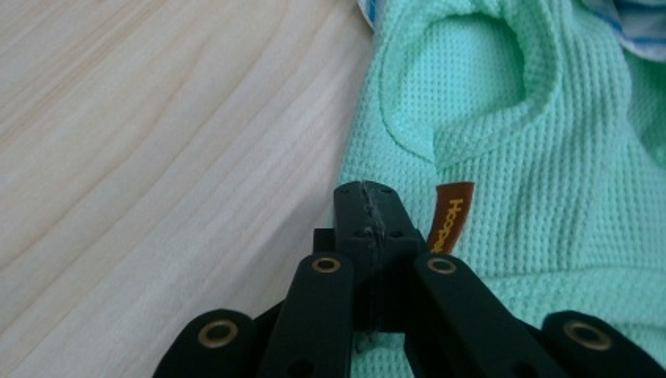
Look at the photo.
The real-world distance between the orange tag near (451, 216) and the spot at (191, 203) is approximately 8.4cm.
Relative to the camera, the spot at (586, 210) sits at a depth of 9.6cm.
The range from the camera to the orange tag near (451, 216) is 9.9cm.
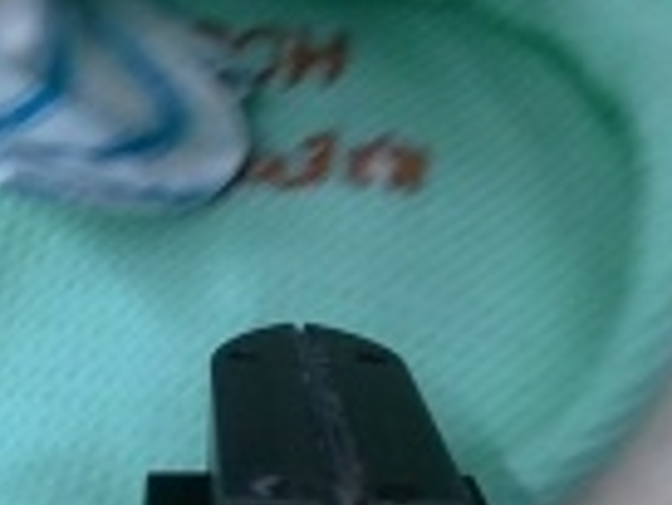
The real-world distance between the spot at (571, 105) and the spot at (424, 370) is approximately 4.2cm.
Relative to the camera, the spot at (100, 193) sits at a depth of 13.2cm.
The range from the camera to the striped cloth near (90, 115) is 12.5cm.
